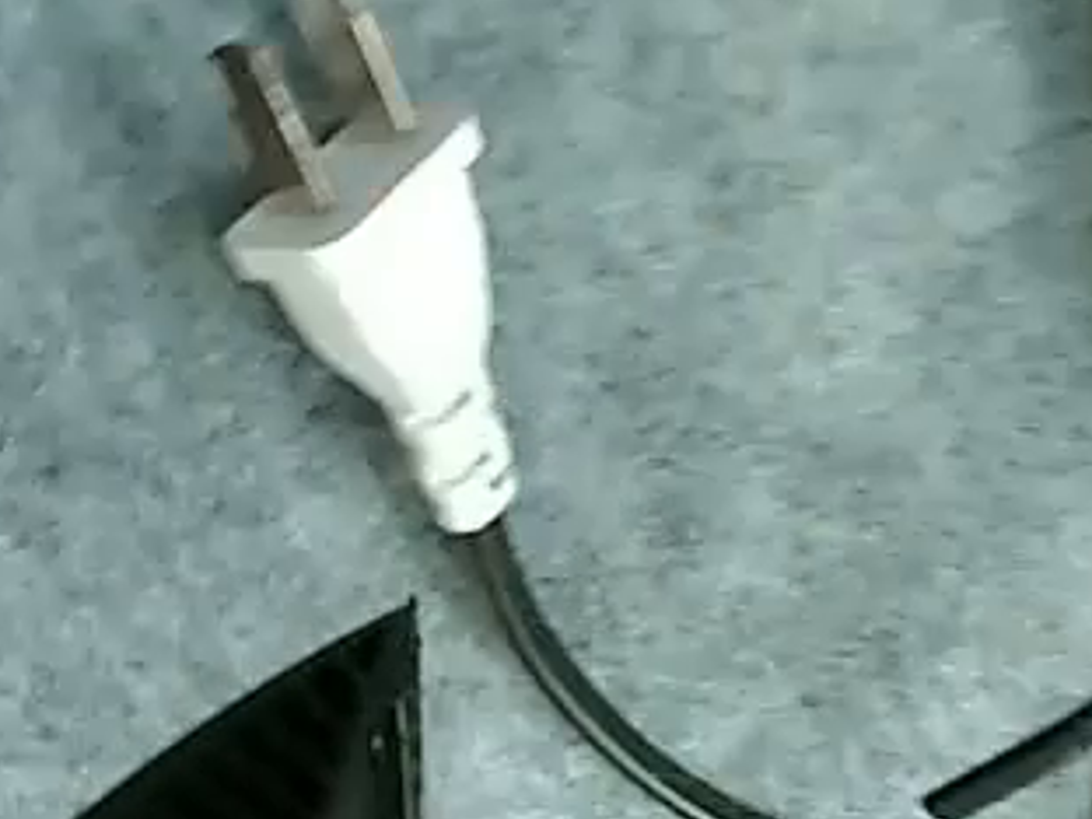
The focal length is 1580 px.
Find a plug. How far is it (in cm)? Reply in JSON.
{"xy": [362, 229], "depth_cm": 12.9}
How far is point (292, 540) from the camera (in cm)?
17.3
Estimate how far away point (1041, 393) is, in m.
0.16
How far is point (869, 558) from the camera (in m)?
0.17
